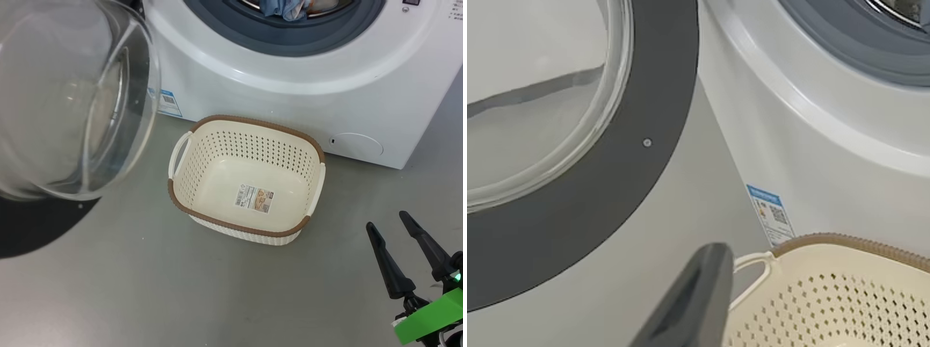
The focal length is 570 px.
**In three-dimensional space, how far apart are the spot at pixel x=818, y=322 and the spot at pixel x=532, y=222, in centimetres? No need to be exact.**
30

**How far are the spot at pixel x=560, y=232 and the spot at pixel x=849, y=161 from each other, in centimetres? No need to be exact.**
27

**How far from the camera would you say the spot at pixel x=849, y=161 is, in centimetres? No need to be exact.**
52

